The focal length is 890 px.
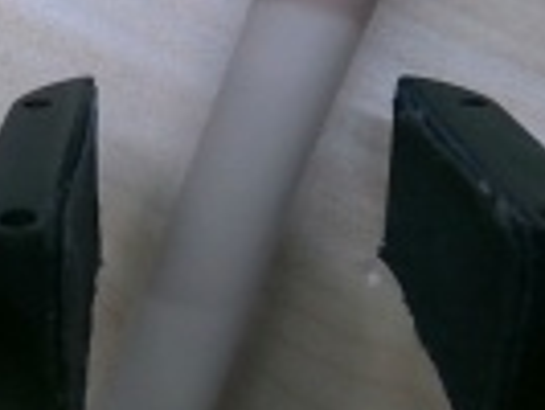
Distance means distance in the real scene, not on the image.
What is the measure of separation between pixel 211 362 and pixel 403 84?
0.126ft

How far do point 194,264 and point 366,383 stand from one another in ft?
0.124

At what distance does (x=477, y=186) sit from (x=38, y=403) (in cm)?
4.1

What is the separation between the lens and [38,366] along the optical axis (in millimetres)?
74

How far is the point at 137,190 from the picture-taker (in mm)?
122

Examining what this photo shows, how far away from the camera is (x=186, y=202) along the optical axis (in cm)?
9.4

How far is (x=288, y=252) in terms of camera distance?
0.399 feet

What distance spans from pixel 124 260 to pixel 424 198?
0.048 metres

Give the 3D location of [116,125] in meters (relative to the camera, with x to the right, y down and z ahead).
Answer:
(-0.022, -0.011, 0.122)

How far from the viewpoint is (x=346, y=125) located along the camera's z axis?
122mm

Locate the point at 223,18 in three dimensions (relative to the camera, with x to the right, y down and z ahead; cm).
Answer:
(-0.7, -2.6, 12.2)

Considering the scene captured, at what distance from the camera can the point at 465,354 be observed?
0.279 feet

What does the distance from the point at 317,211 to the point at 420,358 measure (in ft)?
0.075

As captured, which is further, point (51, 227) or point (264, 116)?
point (264, 116)

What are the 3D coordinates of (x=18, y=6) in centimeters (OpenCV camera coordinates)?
(-3.7, -2.8, 12.3)

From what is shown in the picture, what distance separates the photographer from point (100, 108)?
122 mm

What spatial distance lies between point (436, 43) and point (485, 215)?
50 mm

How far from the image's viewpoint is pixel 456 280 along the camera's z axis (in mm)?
85

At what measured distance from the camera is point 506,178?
79 mm

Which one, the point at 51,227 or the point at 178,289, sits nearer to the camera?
the point at 51,227
